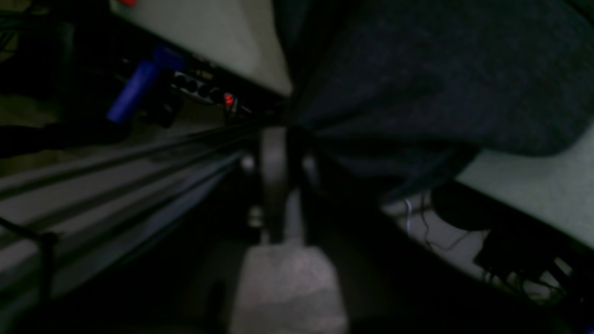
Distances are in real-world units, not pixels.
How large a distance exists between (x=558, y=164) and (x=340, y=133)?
0.097 m

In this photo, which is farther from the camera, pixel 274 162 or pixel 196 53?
pixel 196 53

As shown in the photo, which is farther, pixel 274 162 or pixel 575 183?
pixel 575 183

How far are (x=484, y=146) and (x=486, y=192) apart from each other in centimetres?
2.5

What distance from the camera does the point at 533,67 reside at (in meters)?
0.113

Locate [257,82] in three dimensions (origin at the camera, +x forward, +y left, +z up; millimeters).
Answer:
(136, 20, 42)

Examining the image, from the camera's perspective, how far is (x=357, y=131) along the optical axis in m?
0.118

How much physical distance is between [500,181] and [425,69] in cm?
6.4

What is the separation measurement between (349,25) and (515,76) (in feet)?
0.236

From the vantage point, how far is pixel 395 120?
11.5 cm

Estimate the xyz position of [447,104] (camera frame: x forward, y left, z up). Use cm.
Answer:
(11.3, -6.1, 2.6)

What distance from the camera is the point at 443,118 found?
4.47 inches

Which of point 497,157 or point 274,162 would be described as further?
point 497,157

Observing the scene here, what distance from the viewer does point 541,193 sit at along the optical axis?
0.415ft

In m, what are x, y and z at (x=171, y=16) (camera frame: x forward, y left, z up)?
(0.132, 0.061, 0.073)

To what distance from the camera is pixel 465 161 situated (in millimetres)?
125

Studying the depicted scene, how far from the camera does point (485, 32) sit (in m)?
0.114

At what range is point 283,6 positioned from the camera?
122 mm

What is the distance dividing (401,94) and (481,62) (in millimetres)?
37

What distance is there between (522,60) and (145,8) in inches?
6.76

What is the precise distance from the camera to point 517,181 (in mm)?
127
